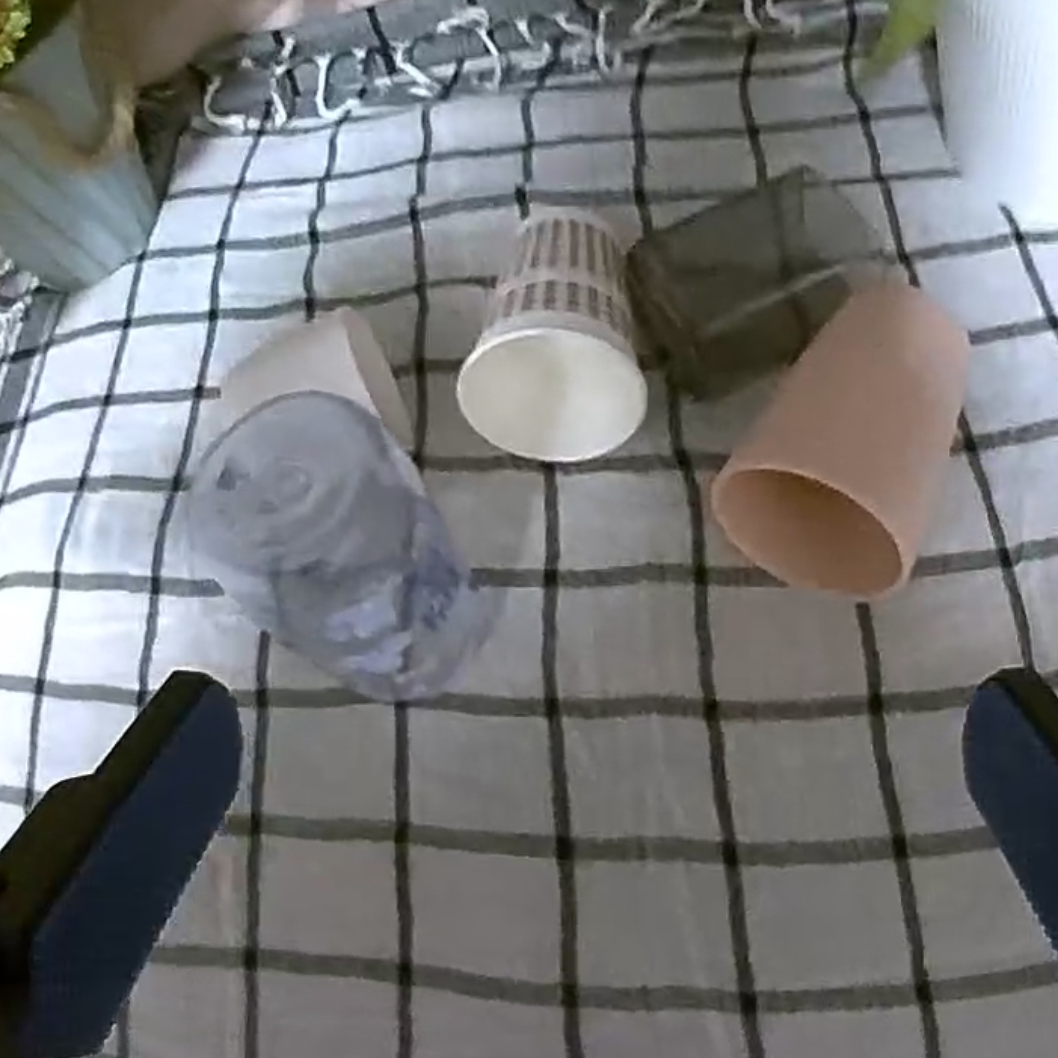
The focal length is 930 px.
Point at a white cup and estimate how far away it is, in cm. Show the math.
Pixel: (550, 384)
Edge pixels: (490, 307), (640, 370)
Span in pixels = √((640 - 490)² + (370 - 307)²) = 163 px
Actual span ≈ 6.2 cm
Depth = focal length × actual span / span in pixels = 930 × 6.2 / 163 = 35.4 cm
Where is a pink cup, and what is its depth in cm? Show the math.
Pixel: (833, 535)
Edge pixels: (778, 577), (953, 320)
Span in pixels = √((953 - 778)² + (577 - 320)²) = 311 px
Actual span ≈ 11.9 cm
Depth = focal length × actual span / span in pixels = 930 × 11.9 / 311 = 35.6 cm
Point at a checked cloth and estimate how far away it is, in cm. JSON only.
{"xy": [649, 942], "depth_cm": 27.7}
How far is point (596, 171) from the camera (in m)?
0.487
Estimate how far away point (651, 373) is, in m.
0.407
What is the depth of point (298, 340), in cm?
36.4
